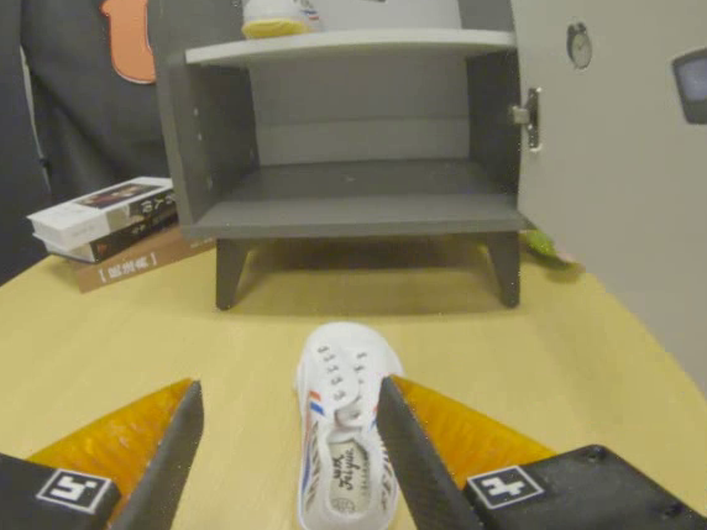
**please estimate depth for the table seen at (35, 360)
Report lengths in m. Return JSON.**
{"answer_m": 0.324}

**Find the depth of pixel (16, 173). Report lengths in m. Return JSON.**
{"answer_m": 0.714}

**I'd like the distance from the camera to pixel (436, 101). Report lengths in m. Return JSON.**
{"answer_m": 0.566}

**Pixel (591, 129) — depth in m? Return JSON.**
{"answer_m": 0.227}

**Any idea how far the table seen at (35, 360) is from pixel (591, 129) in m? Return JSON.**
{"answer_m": 0.557}

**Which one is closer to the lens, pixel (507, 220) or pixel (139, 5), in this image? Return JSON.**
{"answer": "pixel (507, 220)"}

